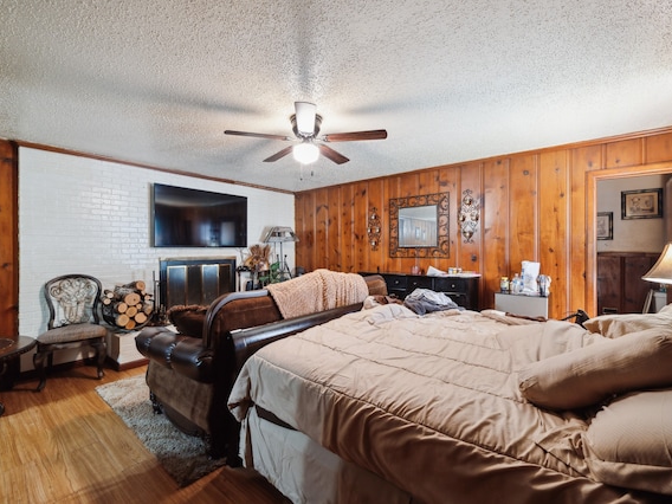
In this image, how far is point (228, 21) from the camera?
154cm

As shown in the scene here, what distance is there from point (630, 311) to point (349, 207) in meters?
4.34

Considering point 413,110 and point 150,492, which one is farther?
point 413,110

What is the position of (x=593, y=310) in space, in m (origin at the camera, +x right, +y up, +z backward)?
(2.83, -0.65, -3.50)

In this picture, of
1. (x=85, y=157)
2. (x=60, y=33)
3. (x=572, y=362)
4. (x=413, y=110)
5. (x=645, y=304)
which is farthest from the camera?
(x=645, y=304)

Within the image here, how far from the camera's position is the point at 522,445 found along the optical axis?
902mm

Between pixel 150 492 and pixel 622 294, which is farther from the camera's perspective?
pixel 622 294

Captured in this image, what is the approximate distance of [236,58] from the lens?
1.82 m

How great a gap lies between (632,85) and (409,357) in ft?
8.37

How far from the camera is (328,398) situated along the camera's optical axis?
126 cm

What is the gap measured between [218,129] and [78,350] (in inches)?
119

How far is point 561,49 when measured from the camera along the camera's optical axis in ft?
6.00

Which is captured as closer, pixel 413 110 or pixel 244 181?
pixel 413 110

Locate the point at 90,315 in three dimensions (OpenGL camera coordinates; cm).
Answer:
(-296, -76, -345)

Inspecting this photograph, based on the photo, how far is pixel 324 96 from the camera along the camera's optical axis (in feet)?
7.43

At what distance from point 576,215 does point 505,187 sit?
2.62 feet

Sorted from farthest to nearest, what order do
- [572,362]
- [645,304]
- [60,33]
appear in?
[645,304], [60,33], [572,362]

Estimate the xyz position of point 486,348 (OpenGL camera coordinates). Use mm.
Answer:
(790, -510, -1643)

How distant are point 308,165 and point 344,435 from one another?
3704 millimetres

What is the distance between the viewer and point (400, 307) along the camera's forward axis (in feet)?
8.07

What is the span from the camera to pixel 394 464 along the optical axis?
1.04 m

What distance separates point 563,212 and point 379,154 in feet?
7.26

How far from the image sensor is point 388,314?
229 centimetres
